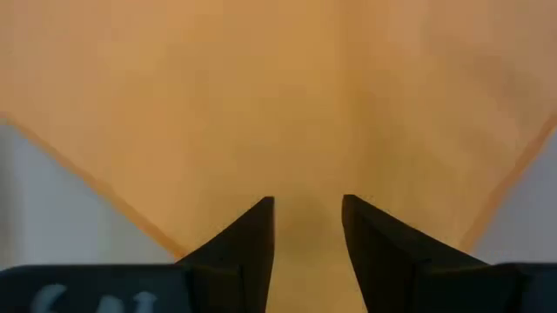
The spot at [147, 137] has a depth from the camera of 14cm.
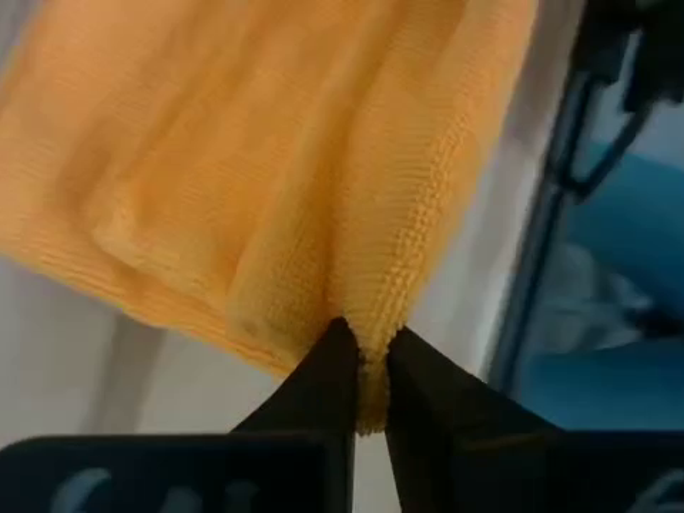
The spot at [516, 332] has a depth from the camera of 19cm.
